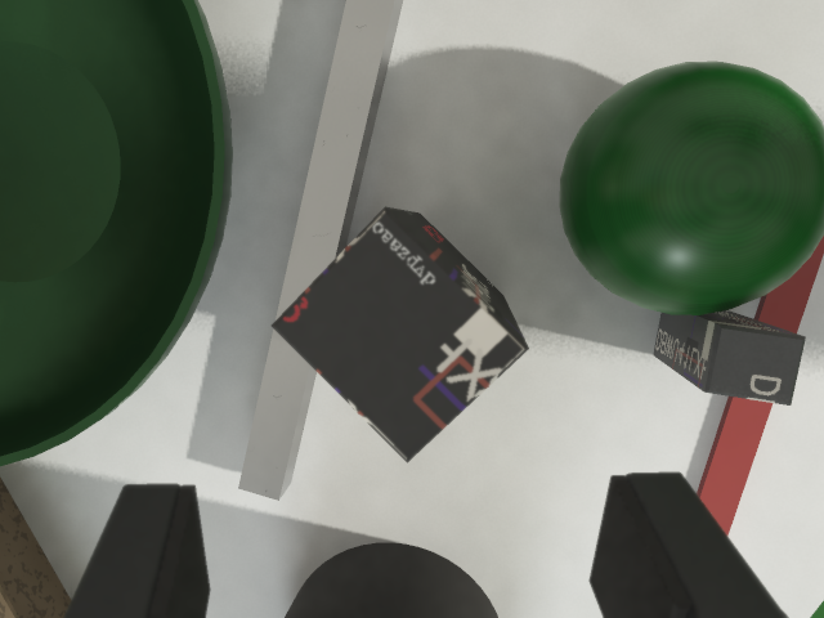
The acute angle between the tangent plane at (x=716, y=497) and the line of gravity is 90 degrees.
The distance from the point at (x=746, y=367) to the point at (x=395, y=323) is 3.9 in.
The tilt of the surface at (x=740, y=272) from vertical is 53 degrees.
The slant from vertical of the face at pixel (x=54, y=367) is 53 degrees.
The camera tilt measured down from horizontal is 82 degrees.
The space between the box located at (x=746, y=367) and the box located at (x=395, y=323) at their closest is 1.9 in.
